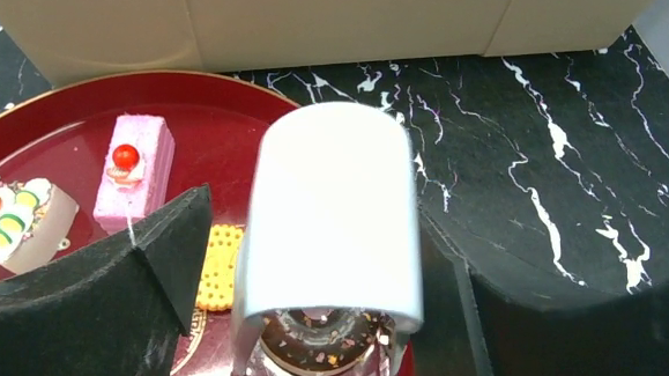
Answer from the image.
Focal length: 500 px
(1) Cutting the print down the middle and keeping only the left piece, would you still have most of the pink cake at (132, 190)?
[A] yes [B] no
Solution: A
(2) If you slide a sheet of paper up over the printed photo from its bottom edge, which of the orange cookie at (214, 297) or the pink cake at (132, 190) gets hidden first?
[A] the pink cake [B] the orange cookie
Solution: B
(3) Is the strip of image to the left of the red tray at (44, 140) narrower than the strip to its right?
[A] yes [B] no
Solution: A
